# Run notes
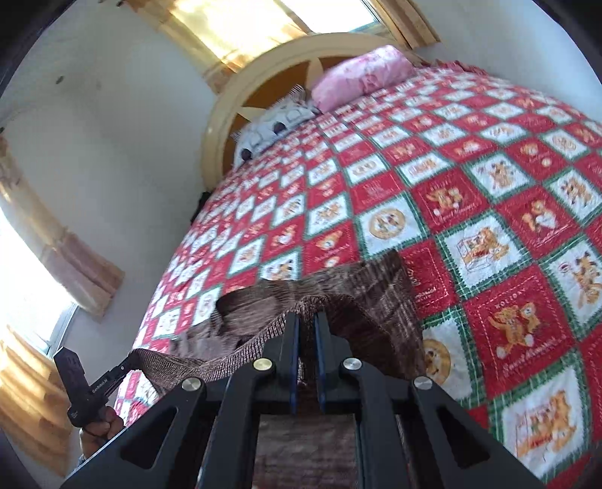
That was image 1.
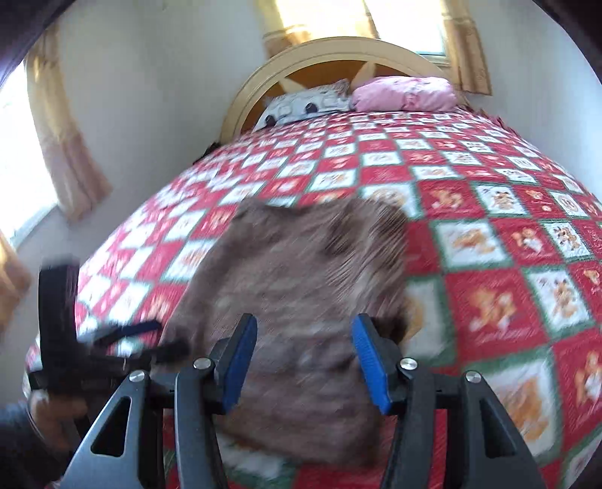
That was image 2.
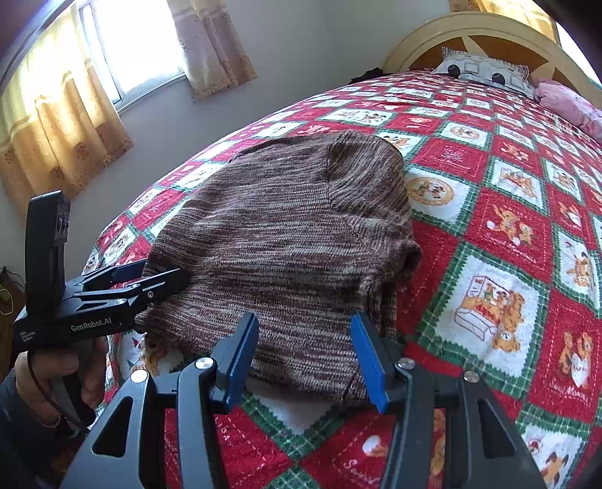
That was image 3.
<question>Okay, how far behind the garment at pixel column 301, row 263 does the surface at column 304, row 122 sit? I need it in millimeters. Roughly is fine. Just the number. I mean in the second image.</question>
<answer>821</answer>
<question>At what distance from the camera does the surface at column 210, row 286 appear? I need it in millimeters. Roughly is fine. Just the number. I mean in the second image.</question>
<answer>228</answer>
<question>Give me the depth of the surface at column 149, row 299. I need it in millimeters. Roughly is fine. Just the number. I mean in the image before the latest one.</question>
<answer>278</answer>
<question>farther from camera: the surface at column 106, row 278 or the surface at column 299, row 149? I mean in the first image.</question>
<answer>surface at column 106, row 278</answer>
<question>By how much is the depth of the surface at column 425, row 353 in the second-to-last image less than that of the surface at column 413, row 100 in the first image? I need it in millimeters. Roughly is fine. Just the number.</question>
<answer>391</answer>
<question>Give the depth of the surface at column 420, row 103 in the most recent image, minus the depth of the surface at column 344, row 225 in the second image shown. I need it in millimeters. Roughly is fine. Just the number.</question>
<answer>170</answer>
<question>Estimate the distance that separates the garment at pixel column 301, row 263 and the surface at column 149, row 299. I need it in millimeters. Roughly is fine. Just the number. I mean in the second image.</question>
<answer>235</answer>
